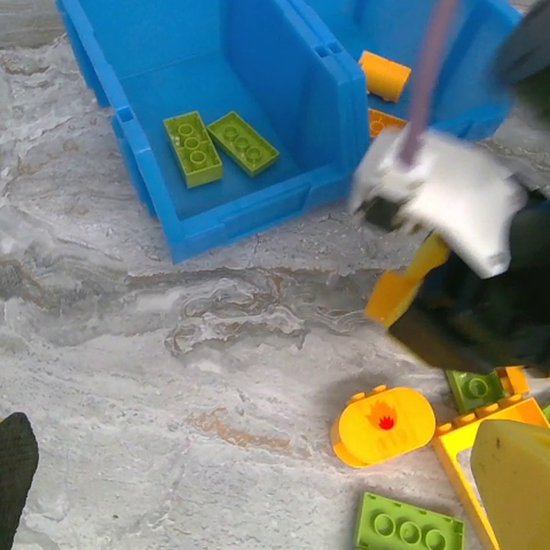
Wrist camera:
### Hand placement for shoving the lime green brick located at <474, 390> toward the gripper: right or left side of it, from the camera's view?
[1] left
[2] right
2

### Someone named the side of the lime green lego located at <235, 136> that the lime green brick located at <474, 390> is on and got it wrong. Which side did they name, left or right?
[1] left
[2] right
1

